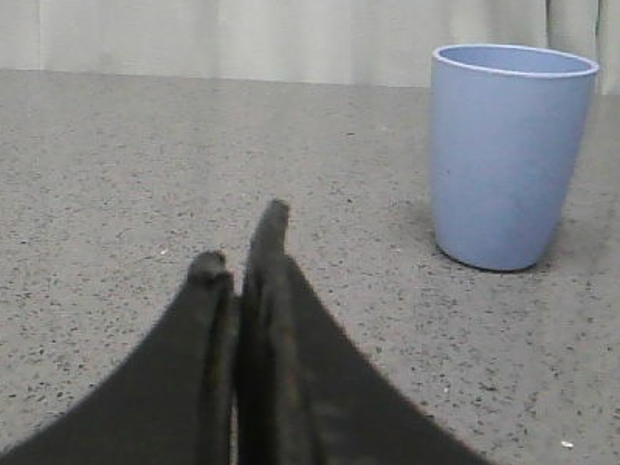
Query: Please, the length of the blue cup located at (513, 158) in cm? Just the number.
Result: 12.2
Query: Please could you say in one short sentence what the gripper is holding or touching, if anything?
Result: The gripper doesn't appear to be holding anything.
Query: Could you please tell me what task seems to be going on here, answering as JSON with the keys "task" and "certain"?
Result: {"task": "possibly reaching for the blue cup", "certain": false}
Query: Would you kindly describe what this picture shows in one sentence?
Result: A dark gripper points out over a grey speckled surface, with a plain light blue cup standing to the right and a pale, curtain-like backdrop behind.
